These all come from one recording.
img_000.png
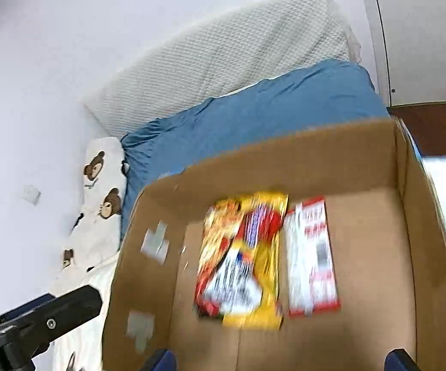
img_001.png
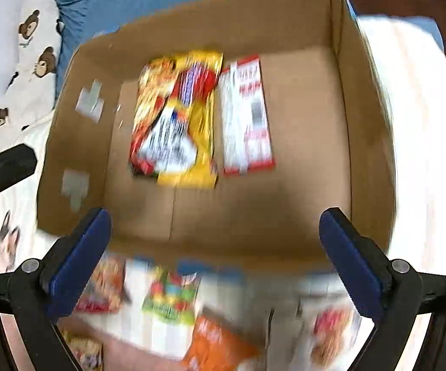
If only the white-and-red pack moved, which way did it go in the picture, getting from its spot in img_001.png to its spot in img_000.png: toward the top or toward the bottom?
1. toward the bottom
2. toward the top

1.

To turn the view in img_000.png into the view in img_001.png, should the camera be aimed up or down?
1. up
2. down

2.

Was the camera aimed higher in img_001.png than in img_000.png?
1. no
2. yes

1.

